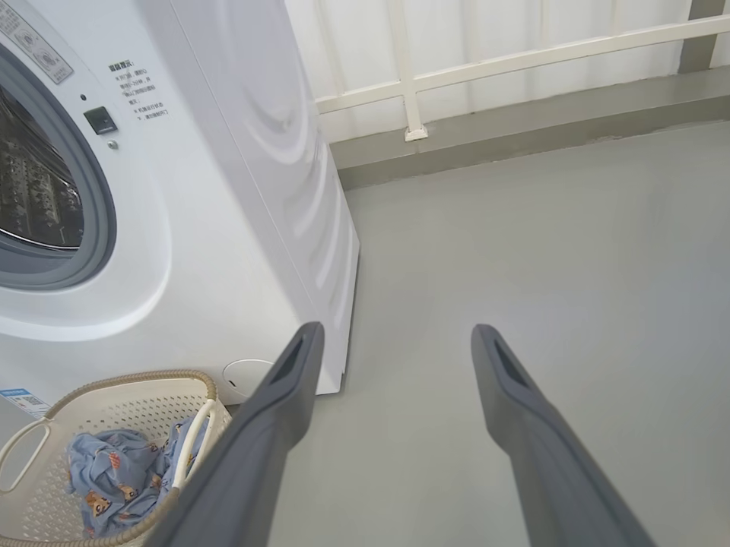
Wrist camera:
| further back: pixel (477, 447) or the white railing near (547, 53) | The white railing near (547, 53) |
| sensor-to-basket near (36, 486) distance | 21 inches |
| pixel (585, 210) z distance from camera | 32 inches |
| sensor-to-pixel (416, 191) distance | 43 inches |
